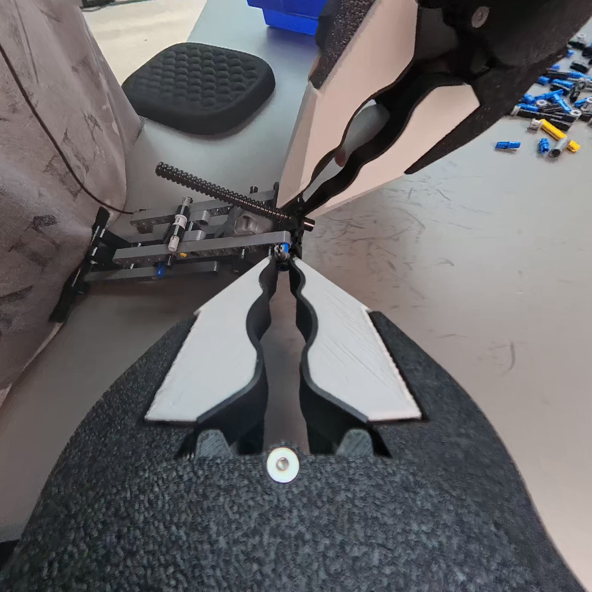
1. Along the viewing direction, how far away is the spot at [399, 200]?
22.2 centimetres.
2. From where this photo was taken, how far away is the spot at [195, 332]?
8.6 centimetres.
3. Estimate the extra distance from the camera to the spot at [524, 235] compared with the spot at [589, 396].
4.3 centimetres.
4. Work out how far the spot at [244, 56] is from the camera's viewpoint.
30.7 centimetres.
5. please estimate depth for the spot at [237, 122]
28.3 centimetres.
